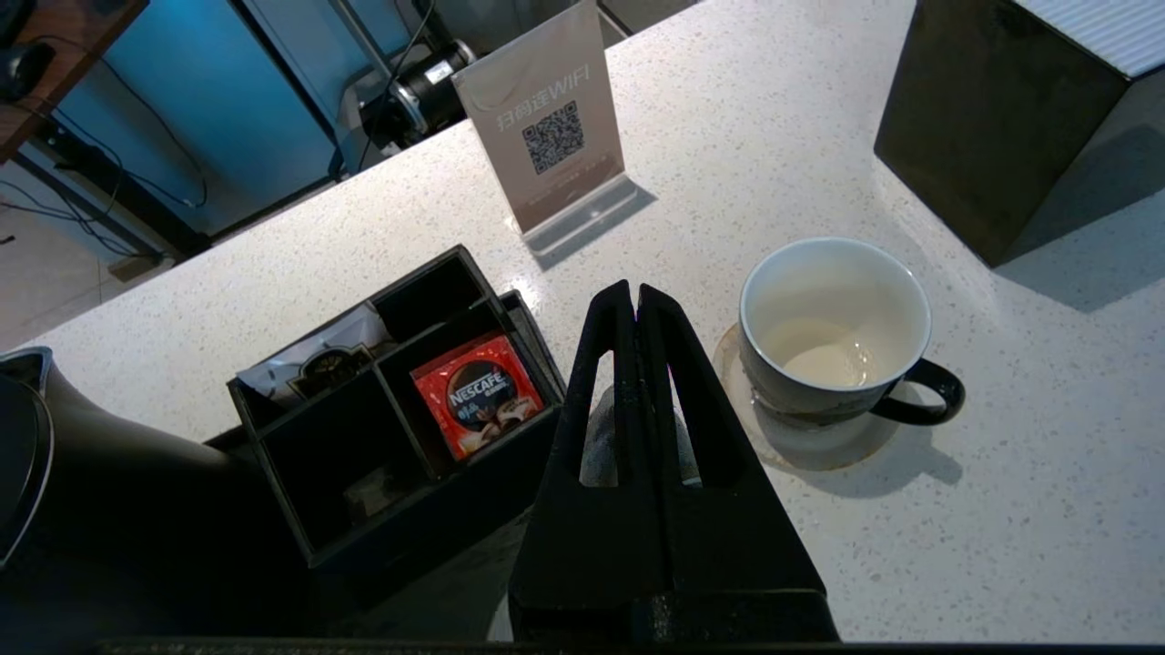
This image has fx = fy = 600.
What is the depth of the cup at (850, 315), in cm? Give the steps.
Actual span ~ 9.4 cm
Endpoints: (849, 240), (853, 418)
Apparent span = sqrt((853 - 849)**2 + (418 - 240)**2) = 178 px
Depth = focal length * actual span / apparent span = 600 * 9.4 / 178 = 31.7 cm
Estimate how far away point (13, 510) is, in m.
0.221
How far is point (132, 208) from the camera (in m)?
1.243
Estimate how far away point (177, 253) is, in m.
1.368
